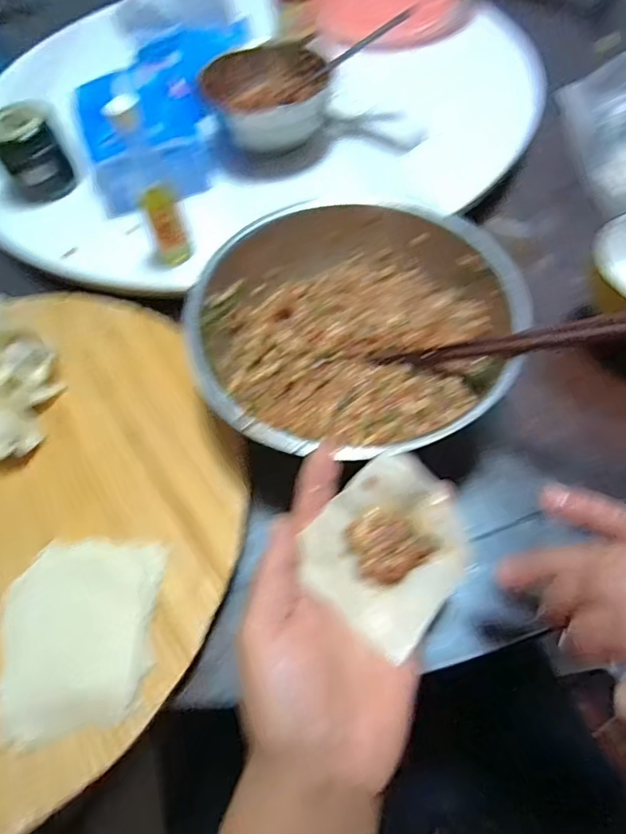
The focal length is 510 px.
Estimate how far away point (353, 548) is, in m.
0.245
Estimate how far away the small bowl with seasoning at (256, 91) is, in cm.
53.3
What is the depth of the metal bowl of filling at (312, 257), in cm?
37.8
